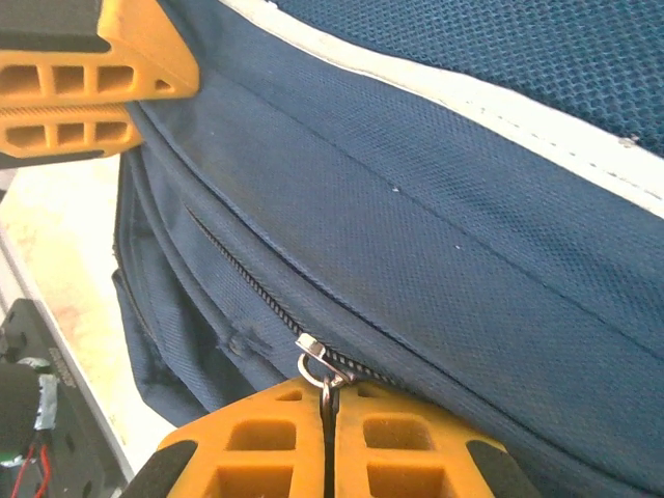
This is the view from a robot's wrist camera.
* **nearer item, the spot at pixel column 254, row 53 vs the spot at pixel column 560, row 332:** The spot at pixel column 560, row 332.
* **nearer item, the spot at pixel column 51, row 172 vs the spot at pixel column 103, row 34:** The spot at pixel column 103, row 34.
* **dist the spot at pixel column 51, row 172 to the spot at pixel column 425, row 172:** 17 inches.
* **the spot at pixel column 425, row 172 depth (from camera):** 4 inches.
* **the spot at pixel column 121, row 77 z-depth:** 4 inches.
